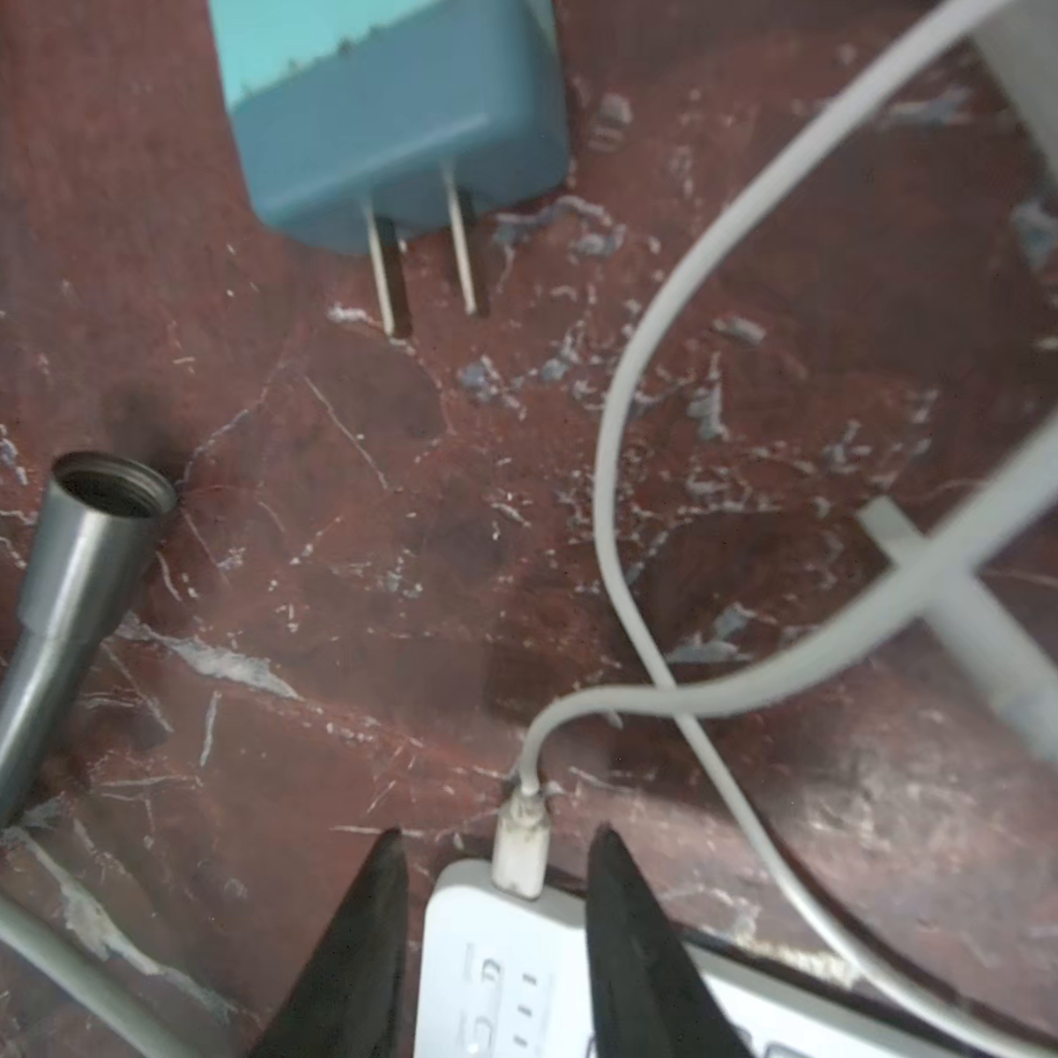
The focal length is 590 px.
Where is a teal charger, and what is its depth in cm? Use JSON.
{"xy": [395, 121], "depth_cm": 7.1}
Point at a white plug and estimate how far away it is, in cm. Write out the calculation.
Position in the image: (518, 848)
Edges: (515, 895), (528, 794)
Size in the image = √((528 - 515)² + (895 - 794)²) = 102 px
Physical size ≈ 1.9 cm
Depth = focal length × physical size / size in the image = 590 × 1.9 / 102 = 11.0 cm
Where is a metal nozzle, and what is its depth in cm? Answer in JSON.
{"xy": [64, 623], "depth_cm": 12.2}
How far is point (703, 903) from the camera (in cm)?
10.7
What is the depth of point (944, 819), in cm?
9.0
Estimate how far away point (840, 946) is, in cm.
9.7
